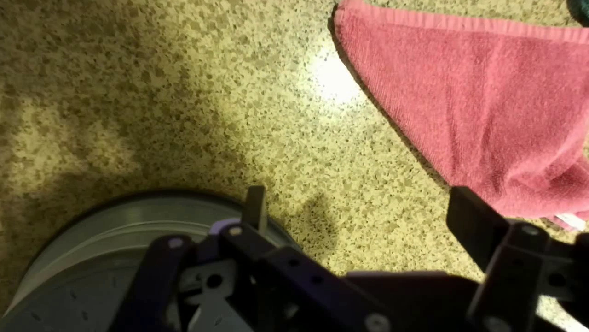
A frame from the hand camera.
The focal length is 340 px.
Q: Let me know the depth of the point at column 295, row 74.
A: About 11.1 in.
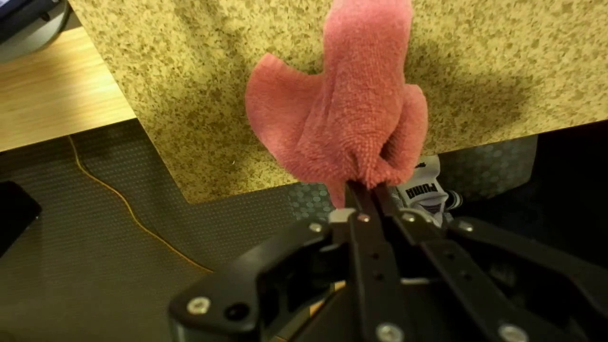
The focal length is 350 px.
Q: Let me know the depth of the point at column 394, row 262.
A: About 3.8 in.
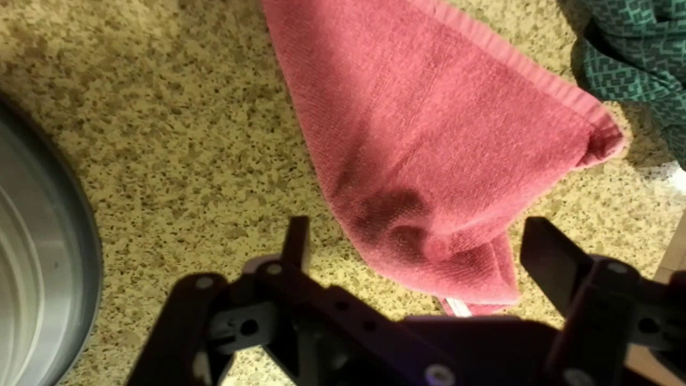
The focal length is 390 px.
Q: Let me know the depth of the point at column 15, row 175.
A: About 7.9 in.
